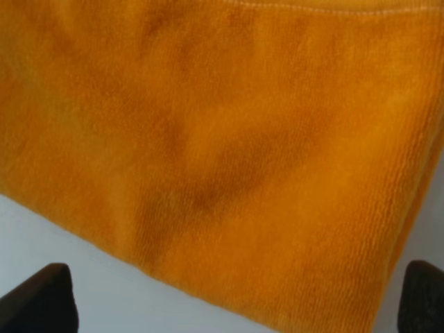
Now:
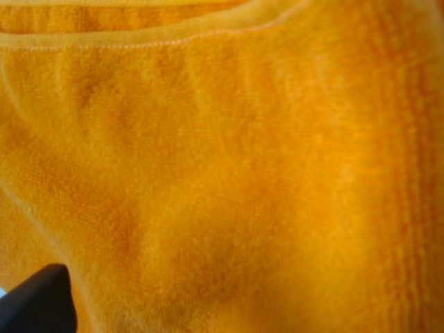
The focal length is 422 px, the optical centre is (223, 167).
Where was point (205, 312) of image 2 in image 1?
[231, 197]
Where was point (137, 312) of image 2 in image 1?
[173, 196]
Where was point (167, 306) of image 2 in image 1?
[202, 192]
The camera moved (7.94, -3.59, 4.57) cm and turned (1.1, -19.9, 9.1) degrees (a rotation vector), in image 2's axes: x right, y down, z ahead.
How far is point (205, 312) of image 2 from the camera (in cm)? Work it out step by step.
In image 1: (231, 197)
Lens distortion: small
Corrected for the turn = (231, 197) rotated by (-1.1, 19.9, -9.1) degrees = (390, 194)
Disparity in x = 390 - 205 = 185 px
Pixels from centre = 390 - 223 = 167 px
Depth = (focal length · move right - pixels from centre · move ahead) / disparity = (422 · 7.94 - 167 · 4.57) / 185 = (3350.68 - 763.19) / 185 = 2587.49 / 185 = 14.0 cm
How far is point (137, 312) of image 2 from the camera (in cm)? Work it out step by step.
In image 1: (173, 196)
Lens distortion: small
Corrected for the turn = (173, 196) rotated by (-1.1, 19.9, -9.1) degrees = (327, 201)
Disparity in x = 327 - 137 = 190 px
Pixels from centre = 327 - 223 = 104 px
Depth = (focal length · move right - pixels from centre · move ahead) / disparity = (422 · 7.94 - 104 · 4.57) / 190 = (3350.68 - 475.28) / 190 = 2875.4 / 190 = 15.1 cm
